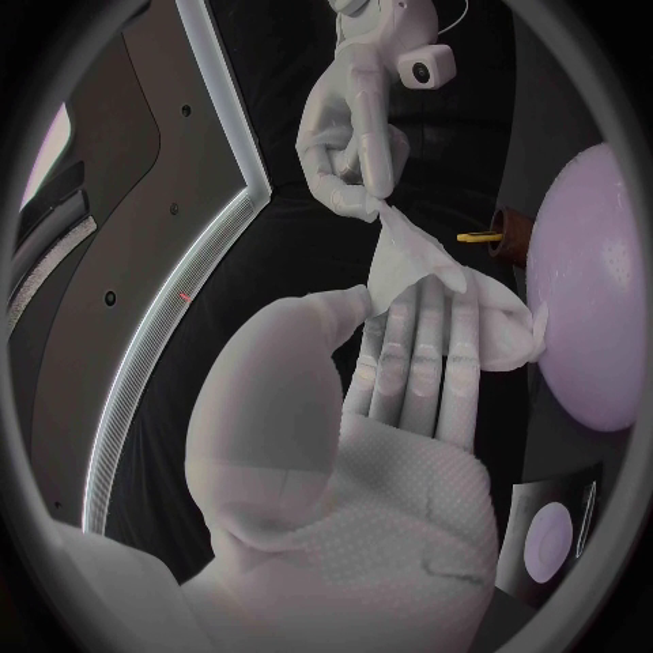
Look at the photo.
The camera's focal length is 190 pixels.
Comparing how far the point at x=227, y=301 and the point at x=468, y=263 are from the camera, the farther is the point at x=227, y=301.
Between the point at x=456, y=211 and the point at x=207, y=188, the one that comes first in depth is the point at x=456, y=211.
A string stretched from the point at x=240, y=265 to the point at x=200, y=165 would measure 673 mm.
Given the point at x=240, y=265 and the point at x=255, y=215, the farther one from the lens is the point at x=255, y=215.
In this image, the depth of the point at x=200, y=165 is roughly 894 mm.
